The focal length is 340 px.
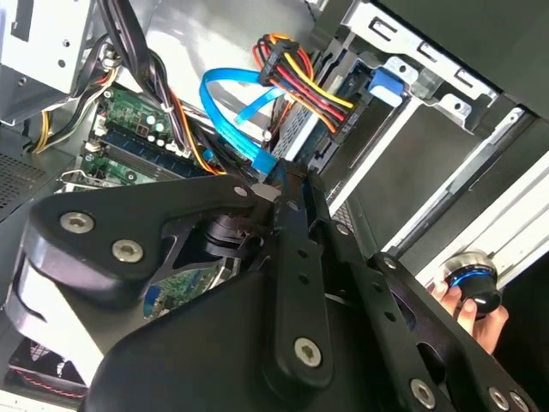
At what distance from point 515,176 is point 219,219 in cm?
16.0

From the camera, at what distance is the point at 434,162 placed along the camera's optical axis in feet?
0.751

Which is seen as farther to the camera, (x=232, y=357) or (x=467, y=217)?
(x=467, y=217)

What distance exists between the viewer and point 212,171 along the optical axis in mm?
315

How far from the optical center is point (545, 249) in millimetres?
429

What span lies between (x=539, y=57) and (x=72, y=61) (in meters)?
0.210

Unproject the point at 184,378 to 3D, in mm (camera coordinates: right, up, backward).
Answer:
(-15, -29, -56)

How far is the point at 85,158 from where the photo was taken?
13.52 inches

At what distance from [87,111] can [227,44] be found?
5.93 inches

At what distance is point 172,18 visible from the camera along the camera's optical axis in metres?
0.292

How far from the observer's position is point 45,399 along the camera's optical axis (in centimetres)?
30.4

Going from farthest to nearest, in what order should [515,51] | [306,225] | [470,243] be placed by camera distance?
[470,243], [515,51], [306,225]

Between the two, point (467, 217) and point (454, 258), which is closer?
point (467, 217)

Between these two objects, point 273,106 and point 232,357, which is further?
point 273,106

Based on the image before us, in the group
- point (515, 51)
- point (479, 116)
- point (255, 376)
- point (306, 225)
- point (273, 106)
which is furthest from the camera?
point (273, 106)

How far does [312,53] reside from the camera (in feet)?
0.896

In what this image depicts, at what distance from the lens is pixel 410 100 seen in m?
0.175

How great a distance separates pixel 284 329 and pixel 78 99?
0.338m

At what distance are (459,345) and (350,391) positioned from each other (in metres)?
0.043

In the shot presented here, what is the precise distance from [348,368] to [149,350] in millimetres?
41

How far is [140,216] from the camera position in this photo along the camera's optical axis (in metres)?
0.079

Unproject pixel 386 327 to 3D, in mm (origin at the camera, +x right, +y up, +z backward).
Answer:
(27, -29, -79)

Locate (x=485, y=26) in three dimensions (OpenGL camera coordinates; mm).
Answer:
(87, 73, -138)
